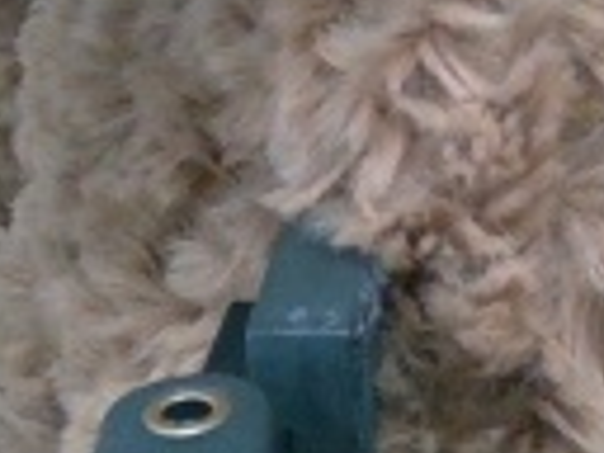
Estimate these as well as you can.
I'd like to know the distance between the plush toy at column 516, row 96 and point column 280, row 11.
21 mm

Please tell me the depth of the plush toy at column 516, row 96 as seen from the camera.
77 mm

How far into the scene is point column 271, row 290, counting from the camera?
79 mm

